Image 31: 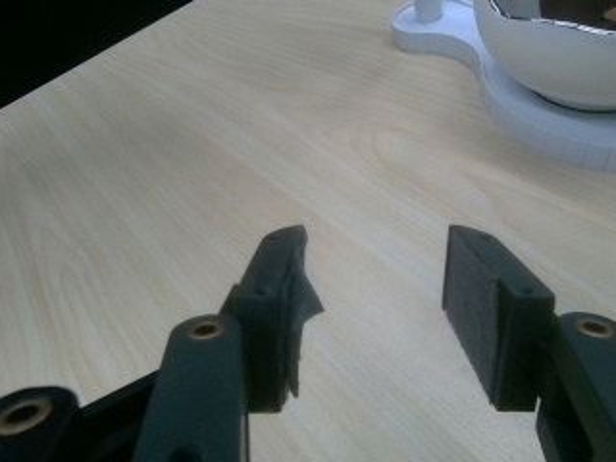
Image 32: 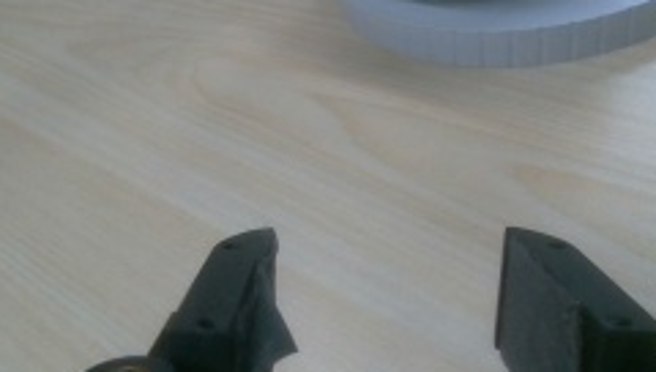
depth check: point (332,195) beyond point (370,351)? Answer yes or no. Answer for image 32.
yes

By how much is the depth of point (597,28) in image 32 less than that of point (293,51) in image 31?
15.1 centimeters

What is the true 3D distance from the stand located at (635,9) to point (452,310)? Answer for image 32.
about 12.8 centimeters

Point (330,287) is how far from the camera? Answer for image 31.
about 20.1 centimeters

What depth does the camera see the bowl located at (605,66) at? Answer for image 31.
about 16.1 centimeters

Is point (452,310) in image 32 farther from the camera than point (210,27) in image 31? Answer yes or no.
no

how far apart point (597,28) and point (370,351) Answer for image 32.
about 13.9 centimeters

